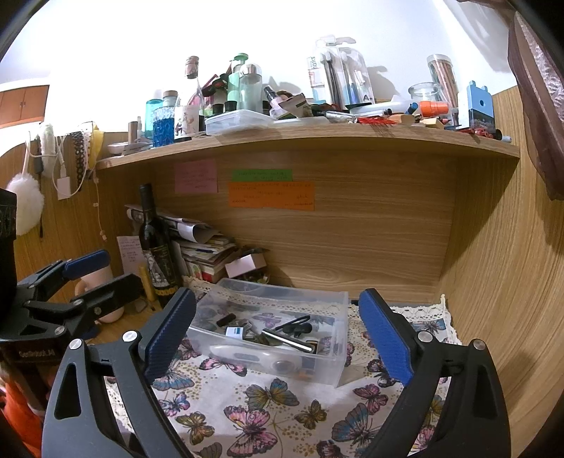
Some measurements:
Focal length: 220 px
Between the dark wine bottle at <157, 254> and the metal rod at <287, 340>, the nearer to the camera turns out to be the metal rod.
Going straight from the wooden shelf at <317, 137> to the dark wine bottle at <157, 254> covers thirty-seven centimetres.
The wooden shelf at <317, 137> is at a depth of twenty-two centimetres.
Behind the surface at <241, 386>, at a greater camera distance, sits the surface at <190, 209>, by thirty centimetres.
The Euclidean distance from the surface at <241, 386> to the metal rod at <287, 340> measures eleven centimetres.
Relative to the camera, the butterfly cloth at <268, 405> sits at a depth of twenty-three centimetres.
The distance between the lens and the surface at <452, 321> is twenty-nine centimetres.
